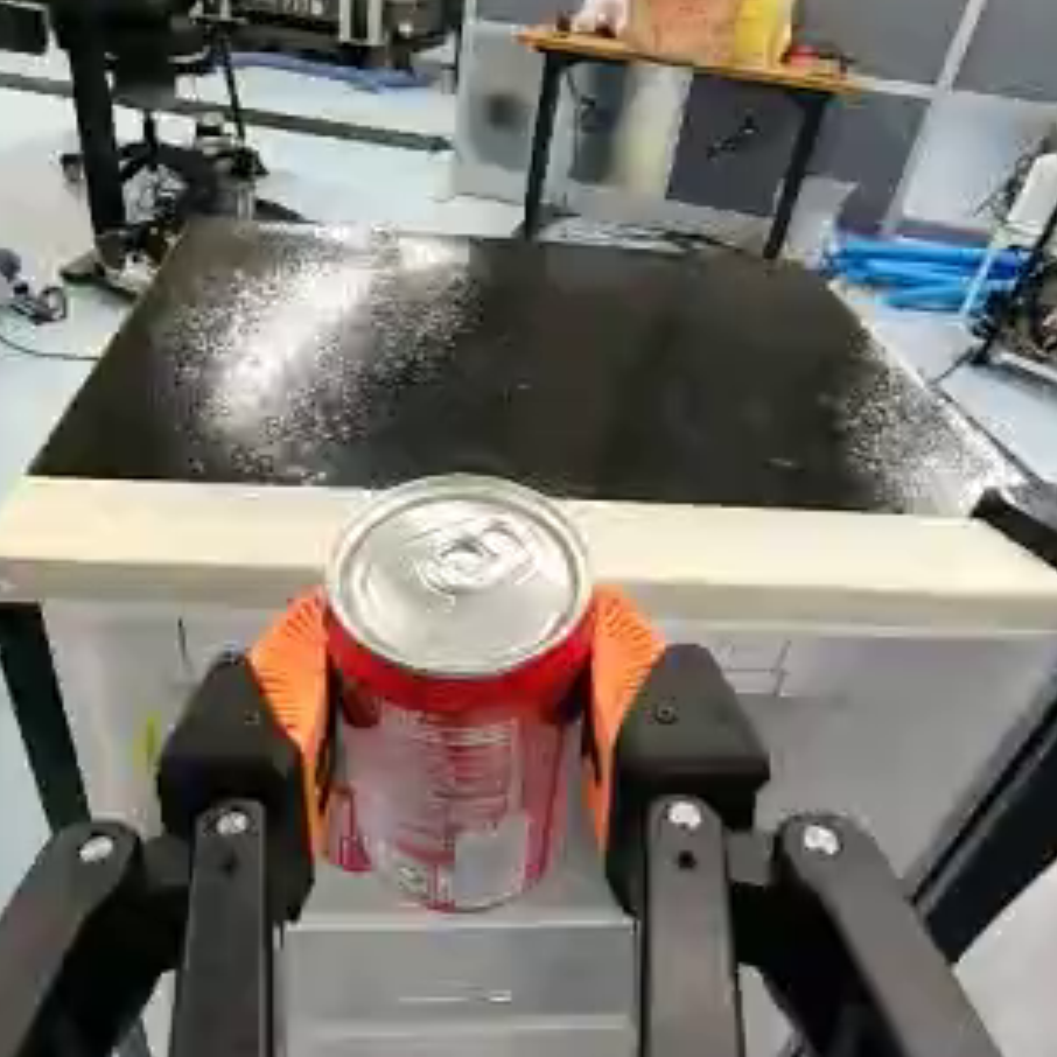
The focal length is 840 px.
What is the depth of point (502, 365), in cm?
45.3
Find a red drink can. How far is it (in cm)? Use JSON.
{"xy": [463, 575], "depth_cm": 17.5}
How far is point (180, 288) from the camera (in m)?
0.49
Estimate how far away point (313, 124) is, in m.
4.43
